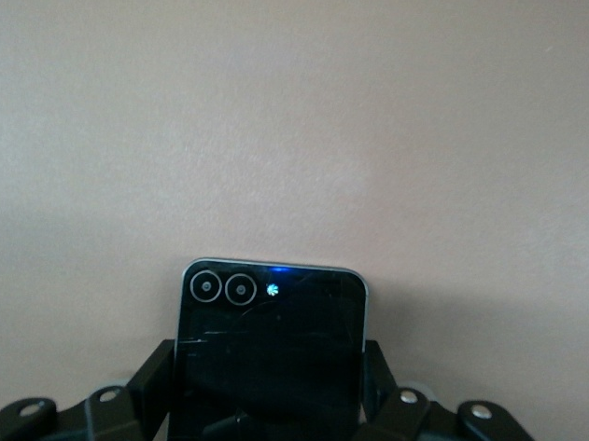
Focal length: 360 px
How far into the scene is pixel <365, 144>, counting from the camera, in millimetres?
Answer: 159 millimetres
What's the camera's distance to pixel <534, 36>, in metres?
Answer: 0.159 metres
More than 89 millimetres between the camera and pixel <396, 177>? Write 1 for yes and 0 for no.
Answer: 1
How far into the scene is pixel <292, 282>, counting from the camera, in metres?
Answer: 0.146 metres
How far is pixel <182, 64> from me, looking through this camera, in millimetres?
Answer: 164 millimetres
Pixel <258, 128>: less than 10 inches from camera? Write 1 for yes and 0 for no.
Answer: 1
